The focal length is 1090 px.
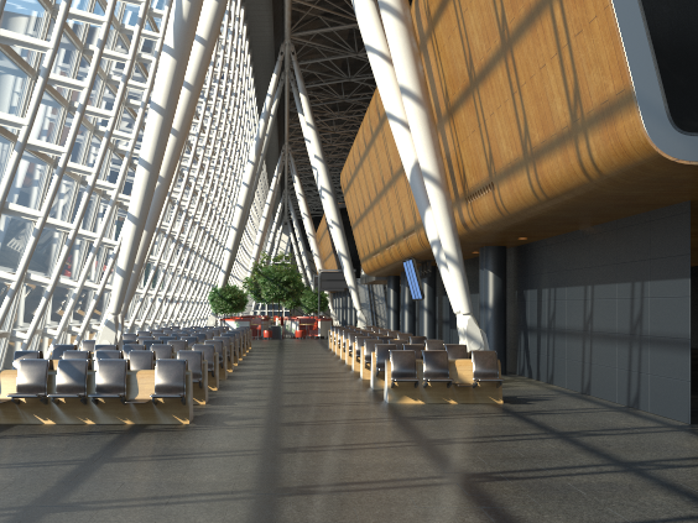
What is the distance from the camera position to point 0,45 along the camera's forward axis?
15480 millimetres

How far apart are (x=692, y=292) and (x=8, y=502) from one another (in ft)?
128

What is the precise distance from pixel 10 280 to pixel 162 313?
24263 millimetres

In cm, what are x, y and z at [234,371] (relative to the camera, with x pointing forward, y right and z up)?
(2677, -283, -273)

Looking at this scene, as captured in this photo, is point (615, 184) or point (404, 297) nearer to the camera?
point (615, 184)

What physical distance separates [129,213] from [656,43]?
10535 millimetres

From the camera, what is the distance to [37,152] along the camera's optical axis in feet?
62.2

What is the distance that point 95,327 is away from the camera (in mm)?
28208

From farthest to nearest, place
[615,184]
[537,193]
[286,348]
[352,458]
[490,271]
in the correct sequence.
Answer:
[286,348] → [490,271] → [537,193] → [615,184] → [352,458]

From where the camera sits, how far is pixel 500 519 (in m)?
8.18

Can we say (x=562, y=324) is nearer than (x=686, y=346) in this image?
No

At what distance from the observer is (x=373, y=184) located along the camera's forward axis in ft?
124

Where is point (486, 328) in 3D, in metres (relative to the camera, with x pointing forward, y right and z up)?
(26.05, 3.24, -1.59)

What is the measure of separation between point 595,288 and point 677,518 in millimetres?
11492

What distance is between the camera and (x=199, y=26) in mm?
24894

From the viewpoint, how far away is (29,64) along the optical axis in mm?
17134

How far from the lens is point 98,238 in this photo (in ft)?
75.1

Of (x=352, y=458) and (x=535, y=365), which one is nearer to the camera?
(x=352, y=458)

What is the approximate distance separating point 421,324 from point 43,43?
24636 millimetres

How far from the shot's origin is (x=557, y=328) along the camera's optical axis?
2224 centimetres

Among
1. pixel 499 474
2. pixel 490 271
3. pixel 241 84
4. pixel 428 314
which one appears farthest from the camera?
pixel 241 84

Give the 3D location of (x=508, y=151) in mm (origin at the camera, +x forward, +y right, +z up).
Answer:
(17352, 2464, 1708)

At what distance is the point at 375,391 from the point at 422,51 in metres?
7.00
